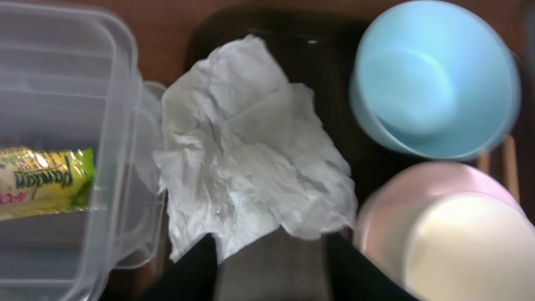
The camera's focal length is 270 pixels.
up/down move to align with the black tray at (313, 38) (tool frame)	0.056 m up
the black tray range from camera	0.241 m
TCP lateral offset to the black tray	0.039 m to the right
